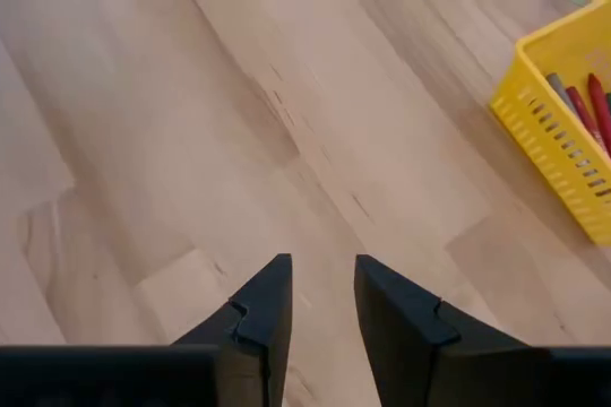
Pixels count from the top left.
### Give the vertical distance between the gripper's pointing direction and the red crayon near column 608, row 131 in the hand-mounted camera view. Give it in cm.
1.3 up

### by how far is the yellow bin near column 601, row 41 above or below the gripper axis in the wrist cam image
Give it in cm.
7.4 up

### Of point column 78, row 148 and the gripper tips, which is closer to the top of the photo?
point column 78, row 148

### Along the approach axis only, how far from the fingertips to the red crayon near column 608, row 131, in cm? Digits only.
17.2

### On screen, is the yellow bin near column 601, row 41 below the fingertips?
no

